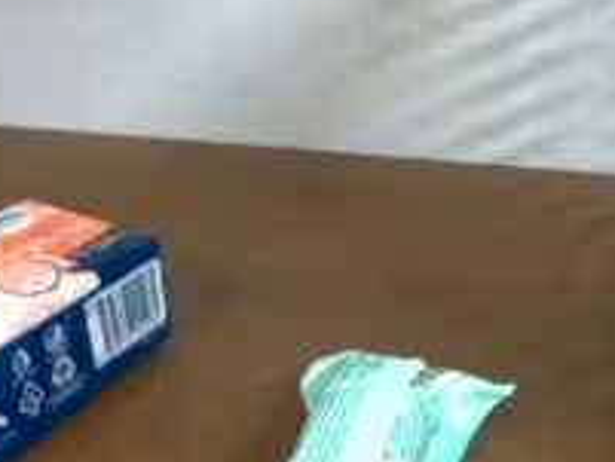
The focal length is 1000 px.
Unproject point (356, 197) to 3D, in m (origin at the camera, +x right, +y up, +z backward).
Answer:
(0.030, 0.019, -0.573)

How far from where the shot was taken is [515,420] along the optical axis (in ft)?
1.271

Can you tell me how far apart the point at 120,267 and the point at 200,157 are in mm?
228

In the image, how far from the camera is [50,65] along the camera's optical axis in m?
0.640

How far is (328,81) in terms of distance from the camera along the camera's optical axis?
0.606m

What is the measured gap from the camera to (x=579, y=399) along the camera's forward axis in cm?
39.8

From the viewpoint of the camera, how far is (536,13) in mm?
561

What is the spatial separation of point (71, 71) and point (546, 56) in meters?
0.287

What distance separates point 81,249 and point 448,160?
0.912ft

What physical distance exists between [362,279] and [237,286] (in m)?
0.061

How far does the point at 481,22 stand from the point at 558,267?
15.8cm

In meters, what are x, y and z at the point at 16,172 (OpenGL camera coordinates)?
(-0.164, 0.032, -0.604)

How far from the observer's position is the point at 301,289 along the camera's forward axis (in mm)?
482

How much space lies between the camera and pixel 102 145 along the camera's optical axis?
641 millimetres

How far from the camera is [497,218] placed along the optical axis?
1.795ft

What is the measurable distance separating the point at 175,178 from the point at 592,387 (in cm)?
28.6

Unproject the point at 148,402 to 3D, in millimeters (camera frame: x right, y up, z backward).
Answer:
(-62, -69, -405)

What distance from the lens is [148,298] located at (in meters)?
0.419
